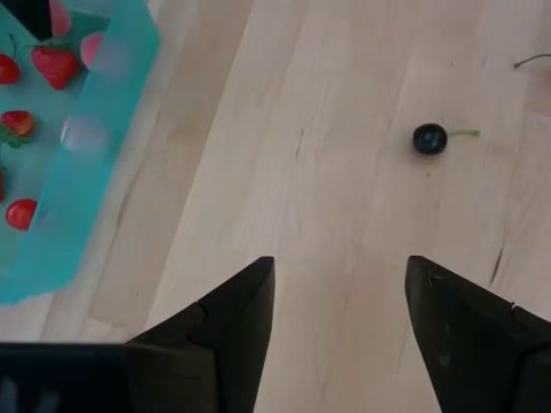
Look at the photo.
What depth would a depth sensor at the camera report for the surface at (162, 98)? Round it. Reply in plain English.
Close to 32cm.
What depth would a depth sensor at the camera report for the surface at (288, 200)? Round it. Reply in plain English.
Close to 29cm.
What depth would a depth sensor at the camera report for the surface at (419, 322)? Round it. Reply in plain English.
Close to 8cm.
What depth would a depth sensor at the camera report for the surface at (146, 337)? Round it. Reply in plain English.
Close to 6cm.
